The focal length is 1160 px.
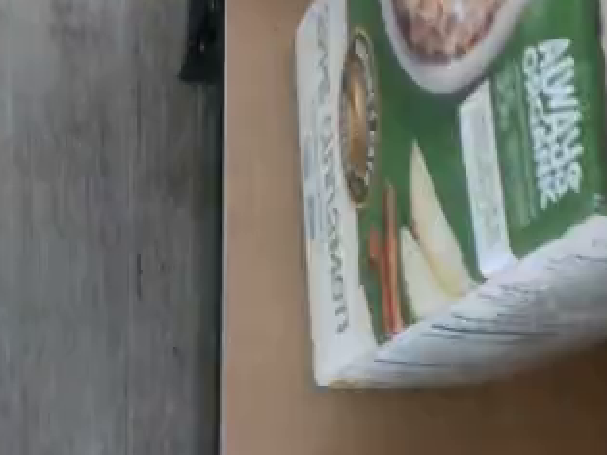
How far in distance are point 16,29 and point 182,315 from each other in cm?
13.9

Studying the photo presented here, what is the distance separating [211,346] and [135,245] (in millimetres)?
51

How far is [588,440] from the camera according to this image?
0.395 m

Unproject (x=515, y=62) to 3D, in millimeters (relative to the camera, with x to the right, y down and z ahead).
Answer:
(40, -31, 223)

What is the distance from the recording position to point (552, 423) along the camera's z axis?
1.295 feet

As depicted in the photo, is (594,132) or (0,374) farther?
(0,374)

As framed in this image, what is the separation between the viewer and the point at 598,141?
19.8 cm

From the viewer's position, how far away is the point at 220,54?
421mm

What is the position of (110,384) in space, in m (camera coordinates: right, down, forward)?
(-0.075, 0.061, 0.449)

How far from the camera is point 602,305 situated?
0.260 meters

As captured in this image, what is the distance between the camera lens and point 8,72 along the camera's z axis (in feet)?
1.574

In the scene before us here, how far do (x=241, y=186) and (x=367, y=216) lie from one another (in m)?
0.095

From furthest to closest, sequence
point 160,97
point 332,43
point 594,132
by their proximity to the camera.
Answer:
point 160,97, point 332,43, point 594,132

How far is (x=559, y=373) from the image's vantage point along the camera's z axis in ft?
1.314

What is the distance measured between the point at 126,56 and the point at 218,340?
0.518 ft

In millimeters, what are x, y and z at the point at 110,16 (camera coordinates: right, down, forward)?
(-82, -89, 496)

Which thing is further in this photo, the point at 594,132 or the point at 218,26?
the point at 218,26

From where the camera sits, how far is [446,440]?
386 mm

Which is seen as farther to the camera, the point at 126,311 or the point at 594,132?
the point at 126,311

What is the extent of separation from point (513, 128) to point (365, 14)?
0.104 meters

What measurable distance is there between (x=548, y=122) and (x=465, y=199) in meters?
0.041

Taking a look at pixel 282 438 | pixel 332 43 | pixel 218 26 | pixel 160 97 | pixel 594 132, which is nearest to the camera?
pixel 594 132

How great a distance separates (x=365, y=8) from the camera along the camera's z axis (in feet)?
1.045
